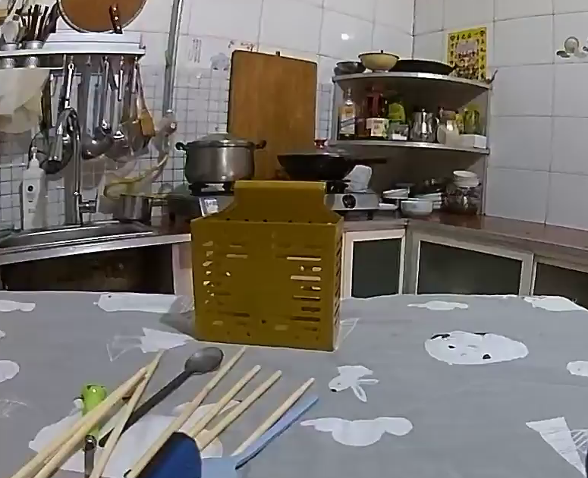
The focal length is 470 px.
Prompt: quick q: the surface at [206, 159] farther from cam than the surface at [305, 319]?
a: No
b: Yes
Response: b

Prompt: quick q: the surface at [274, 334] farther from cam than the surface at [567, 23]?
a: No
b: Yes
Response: a

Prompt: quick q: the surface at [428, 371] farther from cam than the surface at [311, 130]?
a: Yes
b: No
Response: b

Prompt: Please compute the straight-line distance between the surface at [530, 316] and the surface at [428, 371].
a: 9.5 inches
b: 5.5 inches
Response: a

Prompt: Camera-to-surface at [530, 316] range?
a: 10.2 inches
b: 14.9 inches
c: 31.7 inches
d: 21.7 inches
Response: d

